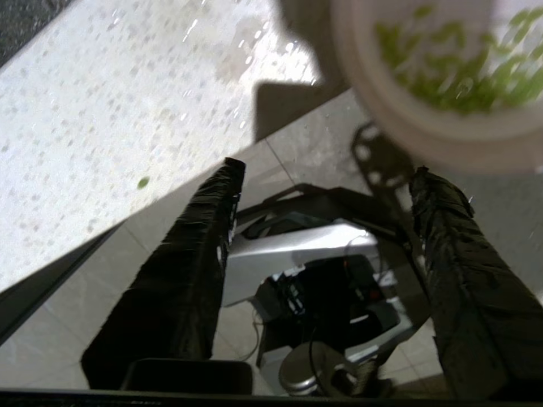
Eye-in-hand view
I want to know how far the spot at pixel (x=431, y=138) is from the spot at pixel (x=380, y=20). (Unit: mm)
Around 59 mm.
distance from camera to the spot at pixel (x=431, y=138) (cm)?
Around 17.4 cm.
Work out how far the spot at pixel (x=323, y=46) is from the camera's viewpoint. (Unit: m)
Around 0.165 m.
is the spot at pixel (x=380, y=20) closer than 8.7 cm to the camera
No.
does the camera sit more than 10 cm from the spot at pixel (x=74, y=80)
Yes.
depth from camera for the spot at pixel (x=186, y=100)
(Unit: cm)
Around 19.0 cm.
